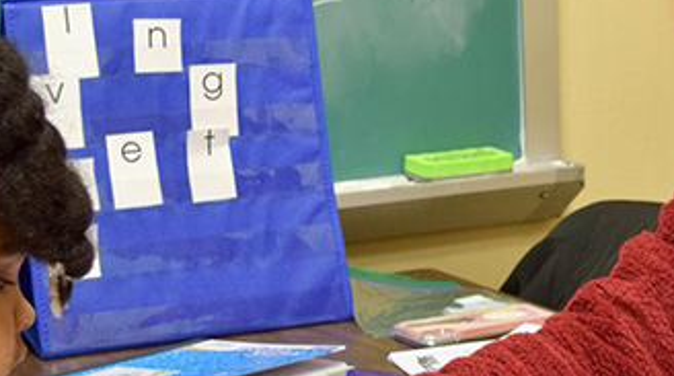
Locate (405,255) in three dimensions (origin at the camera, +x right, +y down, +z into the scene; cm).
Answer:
(11, 11, 264)

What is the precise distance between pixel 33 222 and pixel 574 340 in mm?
617

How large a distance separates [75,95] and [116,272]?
8.5 inches

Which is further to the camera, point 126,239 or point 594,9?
point 594,9

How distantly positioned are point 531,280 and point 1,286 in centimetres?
147

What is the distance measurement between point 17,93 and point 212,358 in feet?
2.37

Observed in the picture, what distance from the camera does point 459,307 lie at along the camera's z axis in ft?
6.78

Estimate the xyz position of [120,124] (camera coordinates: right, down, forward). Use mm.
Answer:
(-260, -76, 2004)

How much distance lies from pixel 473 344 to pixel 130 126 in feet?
1.63

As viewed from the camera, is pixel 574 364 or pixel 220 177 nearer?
pixel 574 364

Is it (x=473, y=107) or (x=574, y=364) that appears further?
(x=473, y=107)

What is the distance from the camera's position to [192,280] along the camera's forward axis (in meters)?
2.03

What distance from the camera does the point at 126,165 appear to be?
201 centimetres

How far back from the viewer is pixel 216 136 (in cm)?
205

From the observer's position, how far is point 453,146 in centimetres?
263

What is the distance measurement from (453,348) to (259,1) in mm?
534

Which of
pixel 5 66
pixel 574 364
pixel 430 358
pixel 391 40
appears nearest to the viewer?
pixel 5 66

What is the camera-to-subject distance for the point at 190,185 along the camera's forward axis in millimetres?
2032

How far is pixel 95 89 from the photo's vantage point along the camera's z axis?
1997mm

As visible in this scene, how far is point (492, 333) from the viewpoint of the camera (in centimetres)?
191

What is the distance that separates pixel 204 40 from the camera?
2057 mm

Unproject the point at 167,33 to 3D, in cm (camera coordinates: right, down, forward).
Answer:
(-21, -19, 203)

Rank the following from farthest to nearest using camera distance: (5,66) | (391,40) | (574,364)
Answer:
(391,40) > (574,364) > (5,66)
